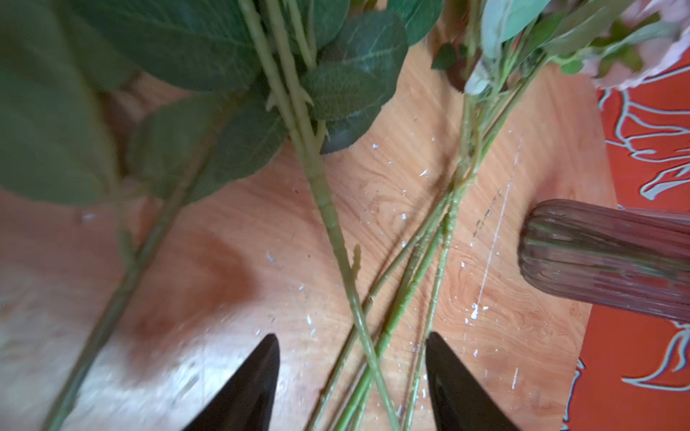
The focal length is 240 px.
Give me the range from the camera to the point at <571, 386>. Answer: 52 cm or so.
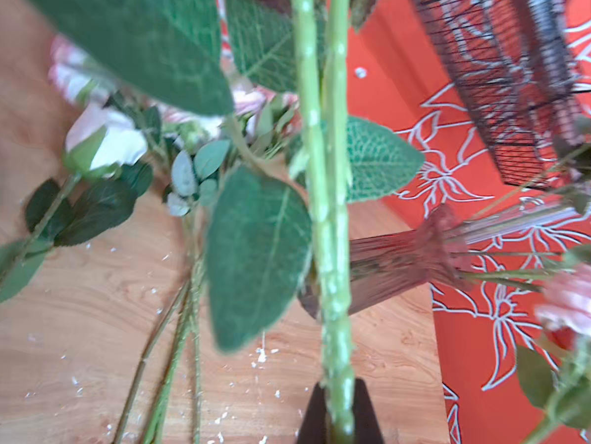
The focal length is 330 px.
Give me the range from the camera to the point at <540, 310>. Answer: 23 cm or so.
